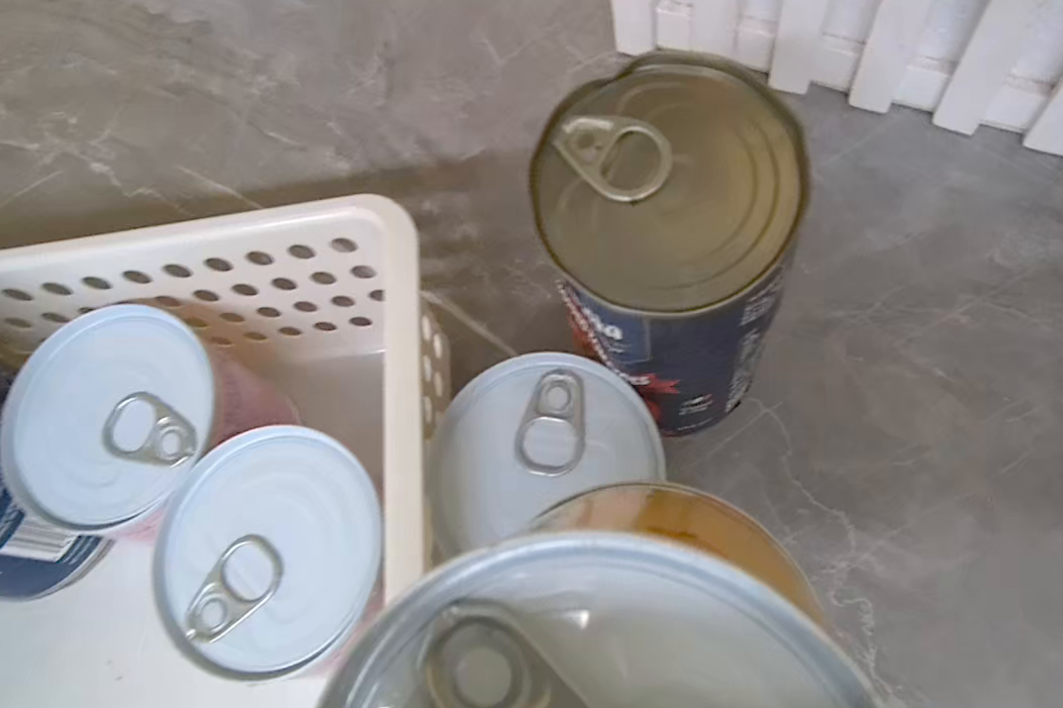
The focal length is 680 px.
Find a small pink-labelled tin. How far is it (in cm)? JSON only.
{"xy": [124, 397], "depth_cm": 23.1}
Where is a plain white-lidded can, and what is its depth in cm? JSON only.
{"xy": [273, 528], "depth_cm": 21.4}
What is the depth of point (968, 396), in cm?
26.5
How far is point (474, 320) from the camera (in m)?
0.295
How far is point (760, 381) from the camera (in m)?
0.274
